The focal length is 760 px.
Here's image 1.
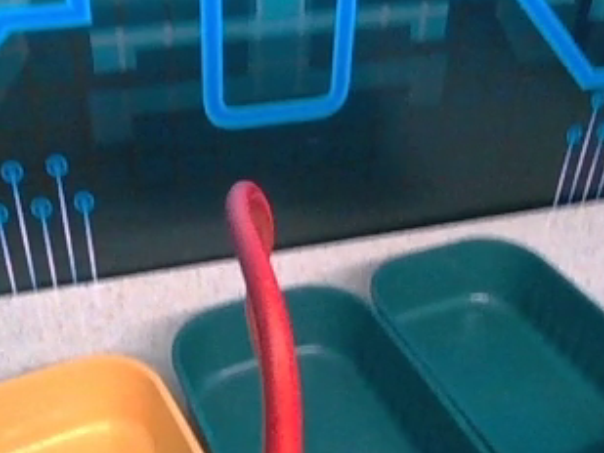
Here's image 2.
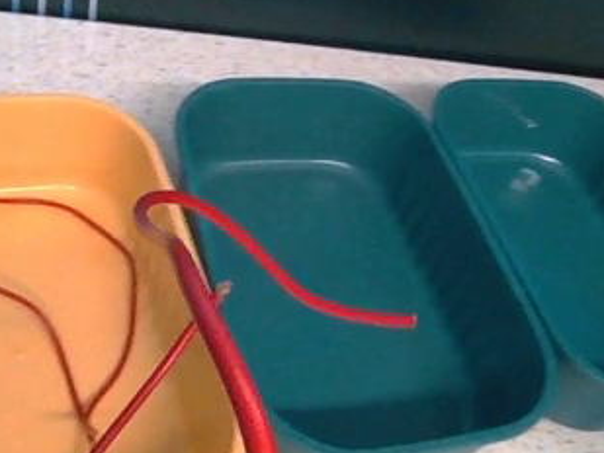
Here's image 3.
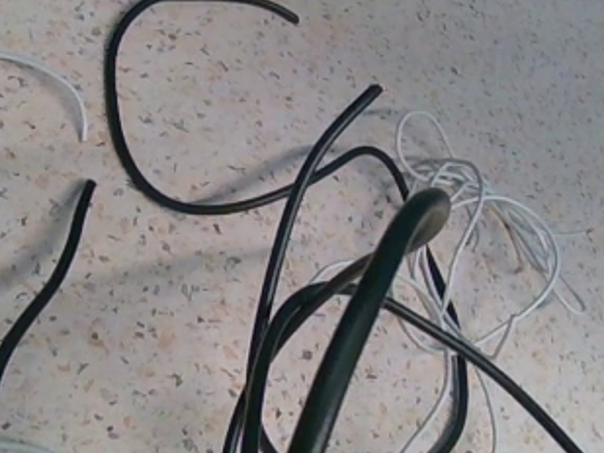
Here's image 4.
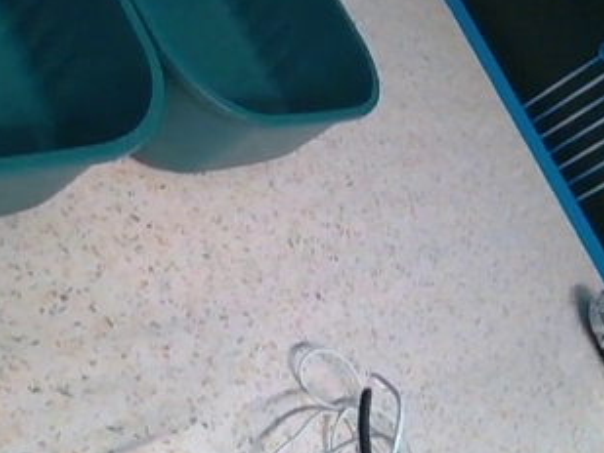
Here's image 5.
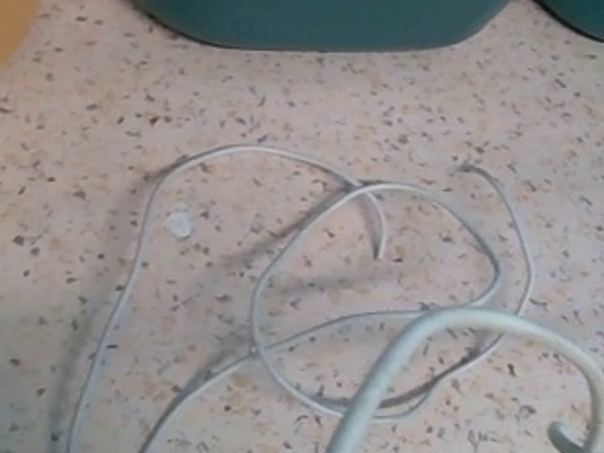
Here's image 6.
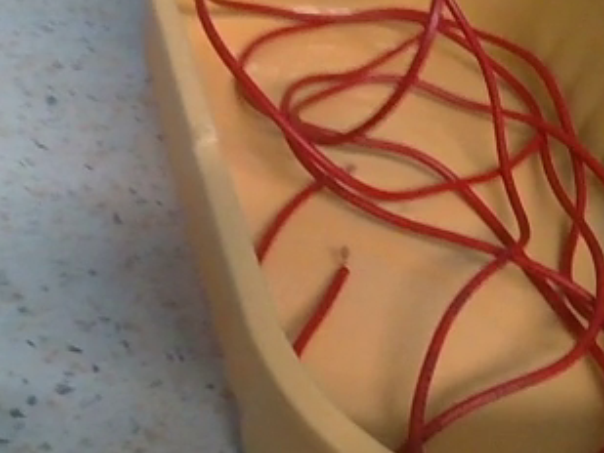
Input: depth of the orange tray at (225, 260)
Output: That's 0.132 m.
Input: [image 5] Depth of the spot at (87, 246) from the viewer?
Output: It's about 0.181 m away.
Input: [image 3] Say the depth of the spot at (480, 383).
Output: It's 0.272 m away.
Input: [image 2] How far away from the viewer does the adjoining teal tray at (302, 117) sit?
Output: Somewhere near 0.491 m.
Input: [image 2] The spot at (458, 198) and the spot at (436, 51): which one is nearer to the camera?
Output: Looks like the spot at (458, 198).
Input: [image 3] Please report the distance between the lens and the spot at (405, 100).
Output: Somewhere near 0.327 m.
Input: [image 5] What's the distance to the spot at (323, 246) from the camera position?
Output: Maybe 0.210 m.
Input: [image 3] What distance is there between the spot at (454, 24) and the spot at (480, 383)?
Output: Roughly 0.190 m in a straight line.
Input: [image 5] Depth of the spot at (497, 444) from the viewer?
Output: Around 0.201 m.
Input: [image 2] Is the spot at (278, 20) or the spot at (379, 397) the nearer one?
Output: The spot at (379, 397) is closer.
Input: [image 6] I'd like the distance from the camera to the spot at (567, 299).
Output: It's 0.225 m away.
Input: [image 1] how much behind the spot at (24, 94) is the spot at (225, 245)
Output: 0.148 m more distance.
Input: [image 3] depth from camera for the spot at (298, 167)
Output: 0.272 m.
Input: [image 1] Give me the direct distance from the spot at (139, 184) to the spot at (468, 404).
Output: About 0.333 m apart.
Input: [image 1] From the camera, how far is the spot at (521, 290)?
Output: That's 0.682 m.
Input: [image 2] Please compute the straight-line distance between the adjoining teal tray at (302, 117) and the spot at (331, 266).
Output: Roughly 0.099 m.
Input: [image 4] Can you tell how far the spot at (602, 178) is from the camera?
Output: 0.755 m or so.
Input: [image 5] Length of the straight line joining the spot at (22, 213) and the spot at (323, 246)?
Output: Approximately 0.079 m.
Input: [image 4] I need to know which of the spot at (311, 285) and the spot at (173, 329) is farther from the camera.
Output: The spot at (311, 285) is further away.
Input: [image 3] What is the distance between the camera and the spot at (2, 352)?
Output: I'd estimate 0.180 m.
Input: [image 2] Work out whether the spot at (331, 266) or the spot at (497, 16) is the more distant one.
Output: The more distant is the spot at (497, 16).
